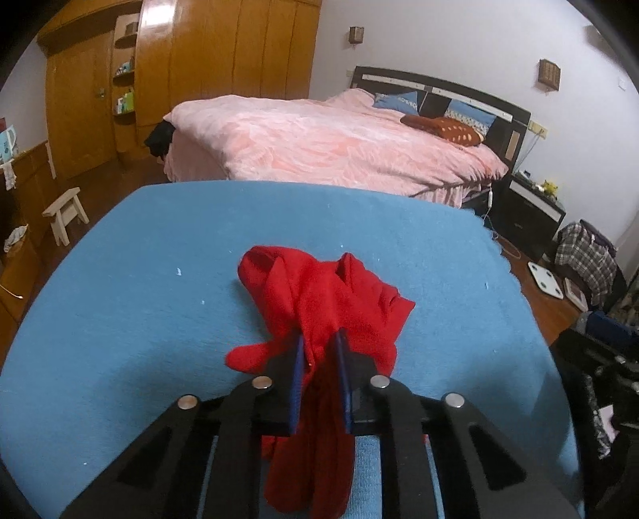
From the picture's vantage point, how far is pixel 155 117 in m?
1.774

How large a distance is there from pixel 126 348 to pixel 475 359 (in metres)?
0.266

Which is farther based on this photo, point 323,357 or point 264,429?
point 323,357

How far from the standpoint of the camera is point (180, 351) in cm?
13.9

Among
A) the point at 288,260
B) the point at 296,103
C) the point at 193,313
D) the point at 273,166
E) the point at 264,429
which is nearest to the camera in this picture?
the point at 264,429

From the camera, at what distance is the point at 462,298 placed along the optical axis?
0.209m

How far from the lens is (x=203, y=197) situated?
29.5cm

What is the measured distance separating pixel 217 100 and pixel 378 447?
1785mm

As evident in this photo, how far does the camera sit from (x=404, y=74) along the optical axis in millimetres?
1699

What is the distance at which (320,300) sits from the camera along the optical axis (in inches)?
4.82

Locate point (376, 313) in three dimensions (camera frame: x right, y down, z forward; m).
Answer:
(0.033, 0.024, 0.139)

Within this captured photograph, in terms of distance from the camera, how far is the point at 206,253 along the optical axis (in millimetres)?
214

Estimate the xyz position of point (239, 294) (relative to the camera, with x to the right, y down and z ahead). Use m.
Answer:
(-0.062, 0.017, 0.183)

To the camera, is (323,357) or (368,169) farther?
(368,169)

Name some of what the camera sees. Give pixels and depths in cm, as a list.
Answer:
- red gloves (320, 304): 12.2 cm
- blue cloth (140, 288): 17.2 cm

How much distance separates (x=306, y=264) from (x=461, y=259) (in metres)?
0.214

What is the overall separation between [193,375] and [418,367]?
150 mm

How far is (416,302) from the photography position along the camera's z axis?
0.199 metres
